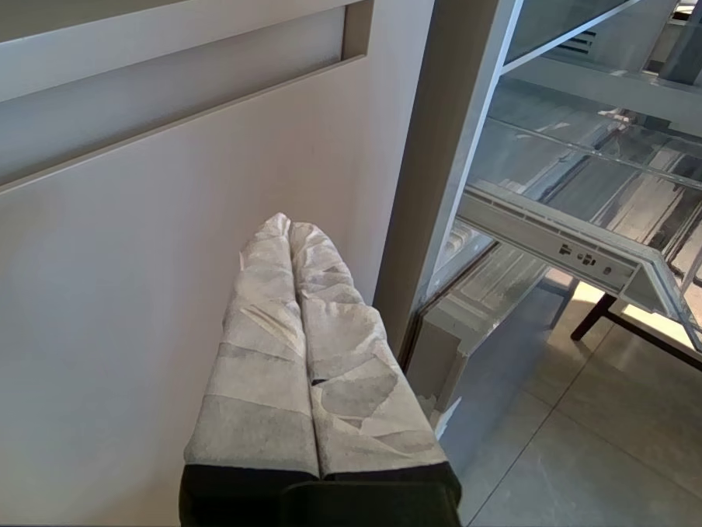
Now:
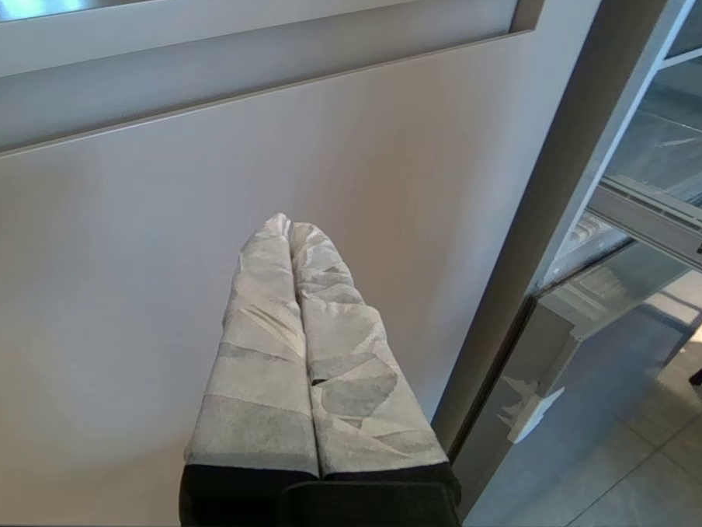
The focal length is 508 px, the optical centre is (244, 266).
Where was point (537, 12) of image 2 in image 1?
[366, 37]
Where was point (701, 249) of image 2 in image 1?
[563, 249]
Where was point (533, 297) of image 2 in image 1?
[419, 313]
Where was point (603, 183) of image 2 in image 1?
[468, 191]
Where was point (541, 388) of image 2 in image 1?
[440, 402]
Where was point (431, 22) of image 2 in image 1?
[241, 61]
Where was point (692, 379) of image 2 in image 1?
[573, 336]
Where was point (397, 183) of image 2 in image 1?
[243, 240]
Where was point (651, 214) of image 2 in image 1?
[515, 219]
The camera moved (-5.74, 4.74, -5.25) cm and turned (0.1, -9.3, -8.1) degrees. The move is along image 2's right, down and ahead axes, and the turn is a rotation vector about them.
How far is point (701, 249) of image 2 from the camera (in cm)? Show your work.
In image 1: (563, 249)
Lens distortion: too large to triangulate
Depth ≈ 44.7 cm
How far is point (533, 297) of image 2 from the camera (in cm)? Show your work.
In image 1: (419, 313)
Lens distortion: small
Without the rotation = (419, 313) rotated by (-0.1, 9.3, 8.1) degrees = (508, 349)
Disparity in y = 349 − 297 = 52 px
Pixels from centre = 349 − 266 = 83 px
Depth = (focal length × move down − pixels from centre × move ahead) ÷ disparity = (508 × 4.74 − 83 × (-5.25)) ÷ 52 = (2407.92 − (-435.75)) ÷ 52 = 2843.67 ÷ 52 = 54.7 cm
